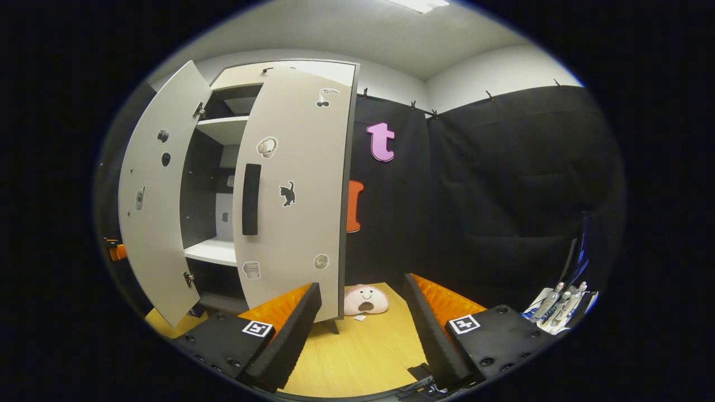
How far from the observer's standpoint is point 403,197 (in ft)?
3.64

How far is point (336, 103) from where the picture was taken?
43.7cm

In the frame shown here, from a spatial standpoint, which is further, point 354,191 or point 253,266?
point 354,191

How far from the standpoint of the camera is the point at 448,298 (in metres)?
0.09

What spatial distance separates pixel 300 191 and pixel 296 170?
59mm

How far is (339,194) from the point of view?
0.45 m

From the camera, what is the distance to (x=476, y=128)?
90.7 centimetres

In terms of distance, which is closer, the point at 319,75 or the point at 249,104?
the point at 319,75

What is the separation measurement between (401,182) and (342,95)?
2.507 feet

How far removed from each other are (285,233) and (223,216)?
0.49 metres

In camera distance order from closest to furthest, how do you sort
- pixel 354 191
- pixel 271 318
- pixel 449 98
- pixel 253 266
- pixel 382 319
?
pixel 271 318
pixel 253 266
pixel 382 319
pixel 354 191
pixel 449 98

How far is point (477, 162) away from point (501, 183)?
0.22 m

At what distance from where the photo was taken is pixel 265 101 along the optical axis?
33.7cm

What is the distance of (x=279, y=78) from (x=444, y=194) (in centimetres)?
117.2

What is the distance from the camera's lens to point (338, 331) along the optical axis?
52.3 cm

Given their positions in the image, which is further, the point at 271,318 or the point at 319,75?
the point at 319,75

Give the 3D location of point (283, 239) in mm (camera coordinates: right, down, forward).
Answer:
(-172, 88, 381)

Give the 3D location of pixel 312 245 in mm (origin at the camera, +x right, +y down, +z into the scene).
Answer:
(-111, 112, 415)

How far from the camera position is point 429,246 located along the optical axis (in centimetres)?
118.3

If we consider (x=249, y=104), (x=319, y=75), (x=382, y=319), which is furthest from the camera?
(x=382, y=319)

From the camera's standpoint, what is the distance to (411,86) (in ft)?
5.14

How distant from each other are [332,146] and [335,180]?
100mm

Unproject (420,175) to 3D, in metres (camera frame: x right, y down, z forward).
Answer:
(0.424, -0.231, 1.158)
